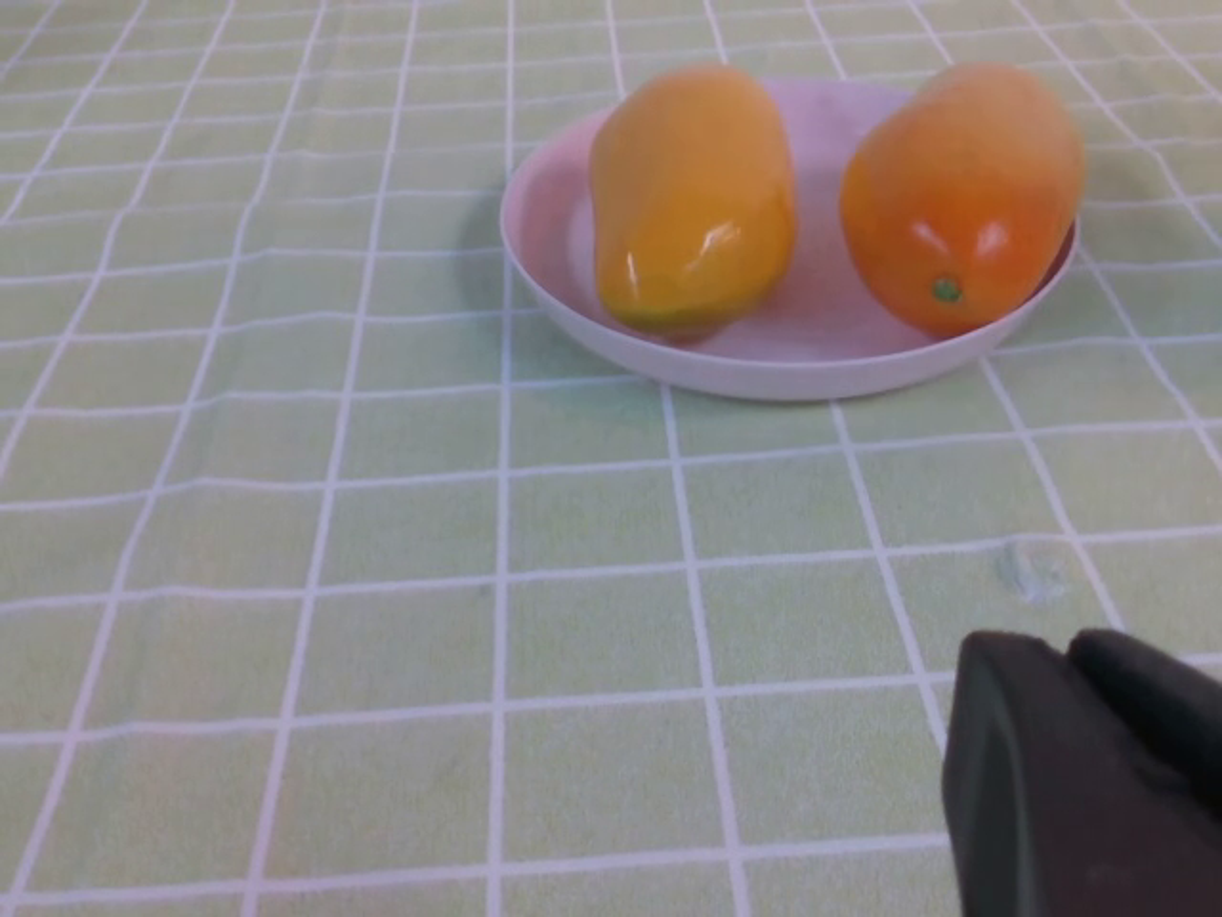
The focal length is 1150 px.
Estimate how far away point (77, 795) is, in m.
0.253
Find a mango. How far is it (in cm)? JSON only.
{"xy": [694, 195], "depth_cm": 33.0}
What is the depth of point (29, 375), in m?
0.370
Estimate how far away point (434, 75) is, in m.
0.529
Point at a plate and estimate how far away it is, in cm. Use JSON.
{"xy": [821, 342], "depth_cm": 35.9}
